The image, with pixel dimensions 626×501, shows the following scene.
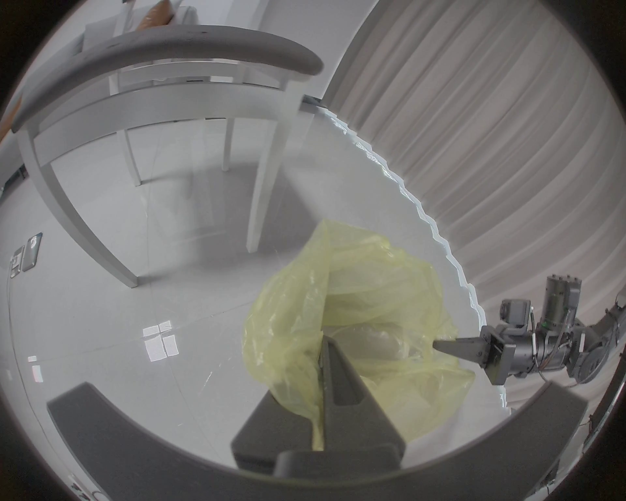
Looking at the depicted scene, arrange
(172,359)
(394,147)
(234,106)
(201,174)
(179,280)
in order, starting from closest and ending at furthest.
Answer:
(234,106) < (172,359) < (179,280) < (201,174) < (394,147)

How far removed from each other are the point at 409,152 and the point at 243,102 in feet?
4.369

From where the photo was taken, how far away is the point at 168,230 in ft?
1.253

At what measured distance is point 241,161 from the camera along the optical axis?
628mm

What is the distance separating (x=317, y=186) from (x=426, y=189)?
890 mm

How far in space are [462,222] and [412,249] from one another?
1.602 ft

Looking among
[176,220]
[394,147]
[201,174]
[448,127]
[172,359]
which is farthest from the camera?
[394,147]

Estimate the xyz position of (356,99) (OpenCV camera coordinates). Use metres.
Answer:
(0.397, -1.407, 1.197)

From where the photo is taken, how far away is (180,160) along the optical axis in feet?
1.657

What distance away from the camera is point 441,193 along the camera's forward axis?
3.136 feet

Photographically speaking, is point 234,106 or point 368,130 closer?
point 234,106

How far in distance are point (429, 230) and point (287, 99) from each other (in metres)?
1.225

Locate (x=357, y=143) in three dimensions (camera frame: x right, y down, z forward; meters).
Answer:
(0.399, -0.990, 1.343)

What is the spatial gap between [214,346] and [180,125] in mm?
1036

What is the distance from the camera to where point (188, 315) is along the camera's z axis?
318 millimetres

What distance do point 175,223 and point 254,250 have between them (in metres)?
0.254

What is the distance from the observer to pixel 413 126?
97.5cm

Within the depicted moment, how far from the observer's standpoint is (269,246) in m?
0.493

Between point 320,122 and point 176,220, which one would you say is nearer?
point 176,220

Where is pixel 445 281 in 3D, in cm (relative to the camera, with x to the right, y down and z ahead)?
(77.6, 17.4, 82.7)

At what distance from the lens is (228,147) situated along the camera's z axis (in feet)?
1.607

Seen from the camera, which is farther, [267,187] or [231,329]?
[231,329]

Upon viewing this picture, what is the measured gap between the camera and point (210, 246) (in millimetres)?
417
